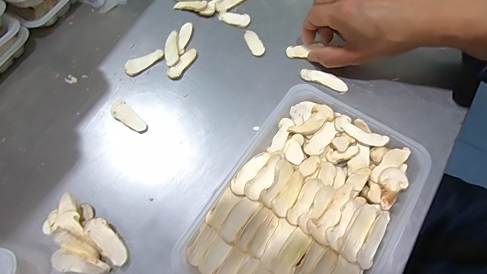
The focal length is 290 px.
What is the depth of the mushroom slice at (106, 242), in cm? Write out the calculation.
Edge pixels: (89, 219), (125, 263)
Real size ≈ 5.5 cm
Size in the image = sqrt((125 - 89)^2 + (263 - 219)^2) = 57 px
Depth = focal length * real size / size in the image = 290 * 5.5 / 57 = 28.0 cm
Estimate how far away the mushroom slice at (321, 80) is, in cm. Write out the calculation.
Edge pixels: (299, 71), (348, 88)
Real size ≈ 6.2 cm
Size in the image = sqrt((348 - 299)^2 + (88 - 71)^2) = 52 px
Depth = focal length * real size / size in the image = 290 * 6.2 / 52 = 34.6 cm
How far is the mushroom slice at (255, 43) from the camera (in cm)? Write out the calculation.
Edge pixels: (246, 30), (261, 56)
Real size ≈ 3.9 cm
Size in the image = sqrt((261 - 246)^2 + (56 - 30)^2) = 30 px
Depth = focal length * real size / size in the image = 290 * 3.9 / 30 = 37.7 cm
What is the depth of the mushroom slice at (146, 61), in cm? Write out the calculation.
Edge pixels: (124, 68), (163, 54)
Real size ≈ 5.4 cm
Size in the image = sqrt((163 - 124)^2 + (68 - 54)^2) = 41 px
Depth = focal length * real size / size in the image = 290 * 5.4 / 41 = 38.2 cm
